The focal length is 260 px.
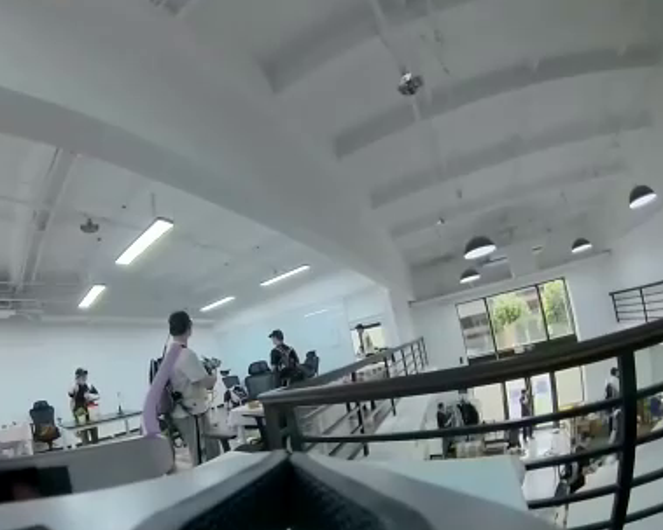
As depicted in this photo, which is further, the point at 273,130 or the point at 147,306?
the point at 147,306

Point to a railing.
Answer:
(571, 389)

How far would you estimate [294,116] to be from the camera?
273.0 centimetres

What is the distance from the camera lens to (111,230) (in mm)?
3268

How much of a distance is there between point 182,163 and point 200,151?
122mm

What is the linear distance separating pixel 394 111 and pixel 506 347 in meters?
5.540

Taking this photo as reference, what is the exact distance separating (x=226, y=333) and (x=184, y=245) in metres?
2.576

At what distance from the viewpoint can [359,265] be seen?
3327 millimetres

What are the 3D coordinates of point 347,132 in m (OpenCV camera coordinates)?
(0.206, -1.584, 3.129)

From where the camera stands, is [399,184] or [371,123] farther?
[399,184]

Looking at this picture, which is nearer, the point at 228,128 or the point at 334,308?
the point at 228,128

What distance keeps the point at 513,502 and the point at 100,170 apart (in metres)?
3.959

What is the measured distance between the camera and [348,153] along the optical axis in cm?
328.6

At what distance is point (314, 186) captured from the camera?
8.262ft

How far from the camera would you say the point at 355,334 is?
513.1 cm

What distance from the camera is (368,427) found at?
2.202 metres

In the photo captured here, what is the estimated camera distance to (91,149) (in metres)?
0.816

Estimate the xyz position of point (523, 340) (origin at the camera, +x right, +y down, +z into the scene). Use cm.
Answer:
(451.9, 151.4, 537.7)
